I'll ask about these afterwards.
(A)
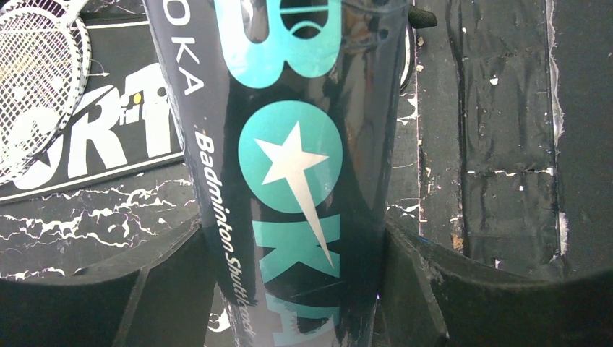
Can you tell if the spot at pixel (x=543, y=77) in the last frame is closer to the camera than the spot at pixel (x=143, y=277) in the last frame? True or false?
false

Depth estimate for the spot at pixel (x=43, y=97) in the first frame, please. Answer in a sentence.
That's 0.39 metres.

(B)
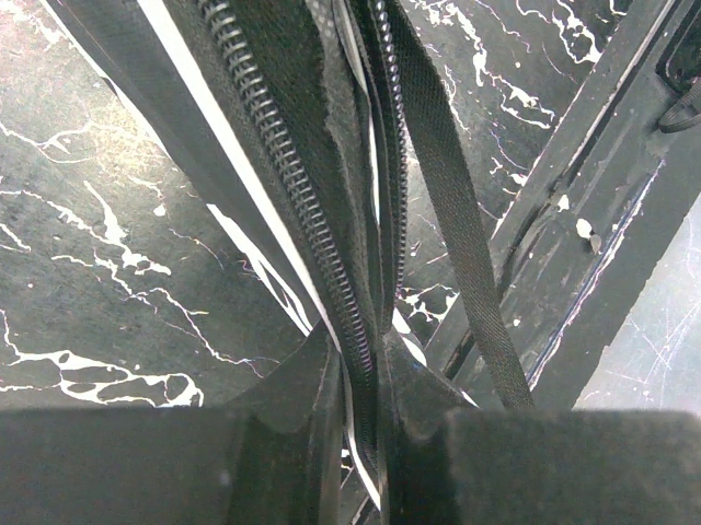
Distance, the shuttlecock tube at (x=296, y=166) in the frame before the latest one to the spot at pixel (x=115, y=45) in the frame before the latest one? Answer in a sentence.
That's roughly 0.39 metres.

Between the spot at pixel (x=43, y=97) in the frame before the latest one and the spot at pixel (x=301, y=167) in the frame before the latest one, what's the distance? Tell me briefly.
Approximately 0.46 metres.

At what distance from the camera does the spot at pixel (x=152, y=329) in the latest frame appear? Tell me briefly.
0.28 metres from the camera.

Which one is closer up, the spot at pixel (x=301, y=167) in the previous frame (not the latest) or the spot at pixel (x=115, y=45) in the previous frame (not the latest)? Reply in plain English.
Should be the spot at pixel (x=301, y=167) in the previous frame (not the latest).

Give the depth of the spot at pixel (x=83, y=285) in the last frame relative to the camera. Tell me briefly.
Roughly 0.26 metres from the viewpoint.

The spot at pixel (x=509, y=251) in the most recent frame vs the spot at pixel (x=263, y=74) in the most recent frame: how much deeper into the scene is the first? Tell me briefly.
Something like 0.28 metres.

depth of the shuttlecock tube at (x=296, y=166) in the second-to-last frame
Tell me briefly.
Looks like 0.07 metres.

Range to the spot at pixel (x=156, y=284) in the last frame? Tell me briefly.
Close to 0.27 metres.

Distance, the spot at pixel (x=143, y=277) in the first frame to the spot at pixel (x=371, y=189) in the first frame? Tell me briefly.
Roughly 0.06 metres.

